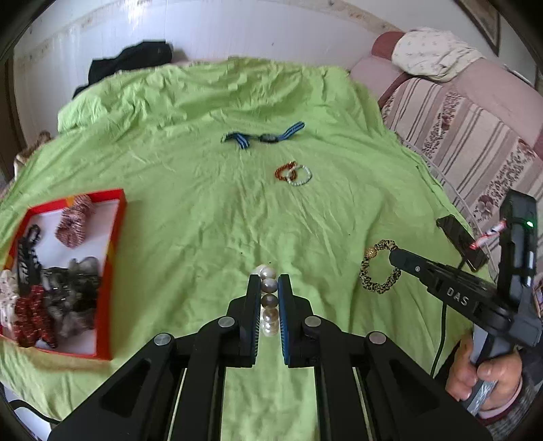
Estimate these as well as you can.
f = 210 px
> Taking 12 inches as the threshold, is the spot at (110, 153) beyond it from the camera? Return a boolean.
true
> Between the spot at (210, 172) and the spot at (122, 223), which is further from where the shot was taken? Reply in plain English.
The spot at (210, 172) is the more distant one.
> Which of these is closer to the viewer: the spot at (379, 102) or the spot at (327, 208)? Reply in plain English.
The spot at (327, 208) is closer.
> How far does the camera sit from the spot at (191, 89)? Reply in plain English.
I'd estimate 18.4 inches.
> Let me know the depth of the spot at (307, 377). Reply in plain English.
It's 6.7 inches away.
> How long would a straight line from the spot at (210, 172) to the spot at (122, 223) be? Reply in plain English.
Just about 7.4 inches.
> I want to know how far the spot at (327, 208) is from the spot at (307, 377). Reply in plain English.
It's about 10.5 inches.
